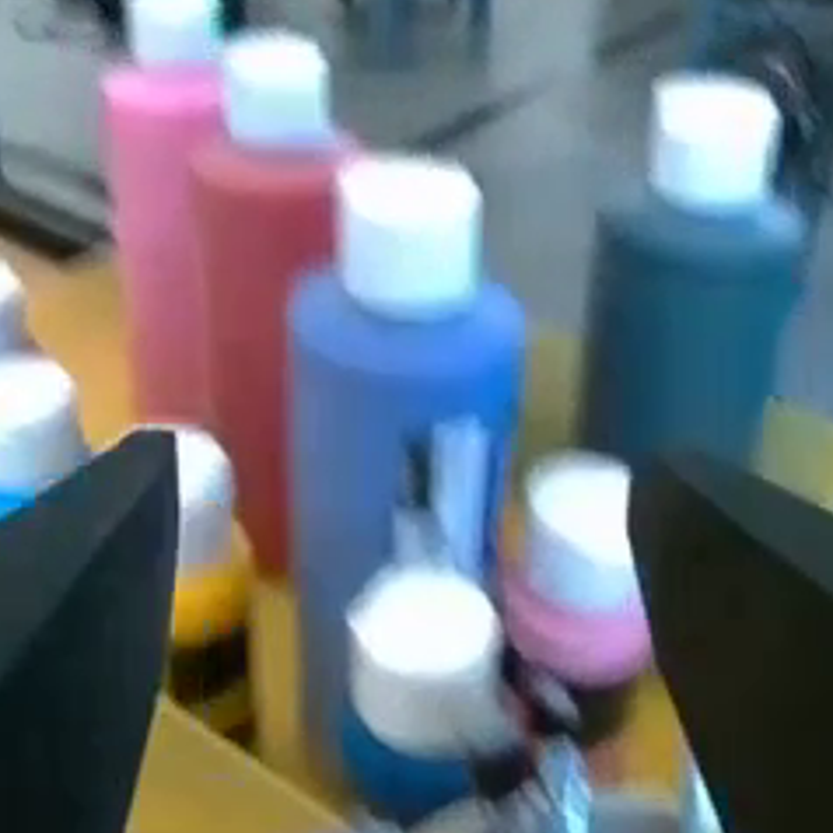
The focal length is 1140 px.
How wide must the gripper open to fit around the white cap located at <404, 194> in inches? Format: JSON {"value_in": 1.0}
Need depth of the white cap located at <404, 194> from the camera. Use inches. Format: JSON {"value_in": 8.8}
